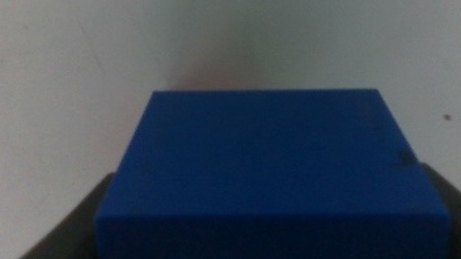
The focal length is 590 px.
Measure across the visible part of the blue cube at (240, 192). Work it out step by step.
Real span ≈ 5.7 cm
Edges: (106, 192), (436, 192)
Apparent span = 436 − 106 = 330 px
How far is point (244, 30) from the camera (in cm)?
30.5
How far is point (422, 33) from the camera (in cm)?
31.8
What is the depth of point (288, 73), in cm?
30.8
